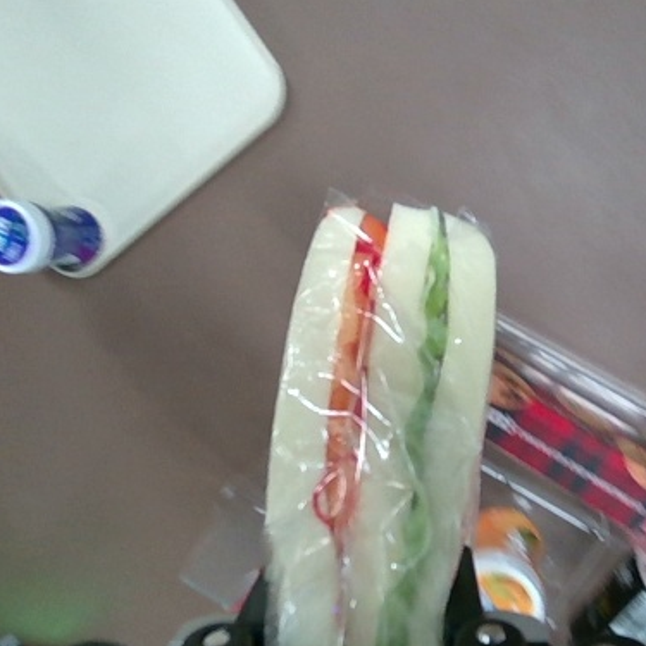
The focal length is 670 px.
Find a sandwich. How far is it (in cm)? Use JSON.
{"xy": [376, 452], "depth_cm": 13.8}
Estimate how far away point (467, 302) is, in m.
0.164
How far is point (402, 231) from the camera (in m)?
0.172
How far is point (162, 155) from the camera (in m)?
0.550
